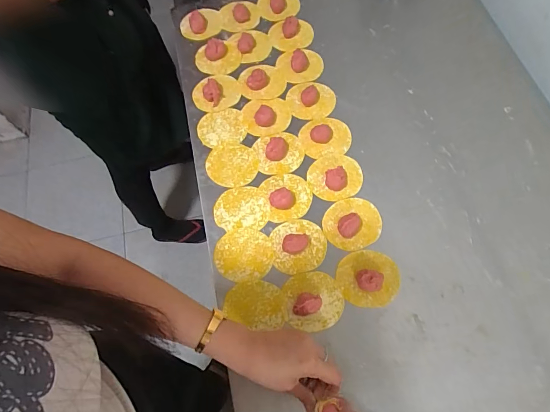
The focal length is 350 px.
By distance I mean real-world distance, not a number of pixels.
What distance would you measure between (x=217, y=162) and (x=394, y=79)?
354mm

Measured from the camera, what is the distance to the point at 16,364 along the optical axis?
0.596 ft

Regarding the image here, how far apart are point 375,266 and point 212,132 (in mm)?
346

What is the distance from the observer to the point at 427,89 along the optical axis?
0.624 meters

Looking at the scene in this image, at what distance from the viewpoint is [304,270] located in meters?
0.509

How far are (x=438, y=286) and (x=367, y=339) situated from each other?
124 millimetres

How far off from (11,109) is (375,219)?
5.126 feet

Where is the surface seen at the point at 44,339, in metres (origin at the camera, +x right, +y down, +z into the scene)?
(-0.128, 0.075, 0.198)

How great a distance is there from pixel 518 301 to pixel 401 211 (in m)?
0.193

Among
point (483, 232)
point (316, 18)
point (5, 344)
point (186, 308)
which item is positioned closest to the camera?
point (5, 344)

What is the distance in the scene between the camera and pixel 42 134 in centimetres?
159.6

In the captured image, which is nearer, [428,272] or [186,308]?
[186,308]

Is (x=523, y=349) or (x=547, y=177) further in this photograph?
(x=547, y=177)

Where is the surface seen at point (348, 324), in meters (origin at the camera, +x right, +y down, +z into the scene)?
(0.099, 0.161, 0.479)

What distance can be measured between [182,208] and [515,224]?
1167mm

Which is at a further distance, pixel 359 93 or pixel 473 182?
pixel 359 93

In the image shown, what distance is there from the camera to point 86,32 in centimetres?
73.4

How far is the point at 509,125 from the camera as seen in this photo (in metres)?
0.586

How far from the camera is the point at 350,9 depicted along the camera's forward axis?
2.391 ft

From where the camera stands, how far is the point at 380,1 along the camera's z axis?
716 mm

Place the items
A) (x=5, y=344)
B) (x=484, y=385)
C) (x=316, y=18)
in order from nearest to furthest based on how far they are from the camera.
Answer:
1. (x=5, y=344)
2. (x=484, y=385)
3. (x=316, y=18)

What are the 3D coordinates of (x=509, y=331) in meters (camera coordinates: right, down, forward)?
(0.308, 0.166, 0.468)

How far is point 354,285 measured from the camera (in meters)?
0.496
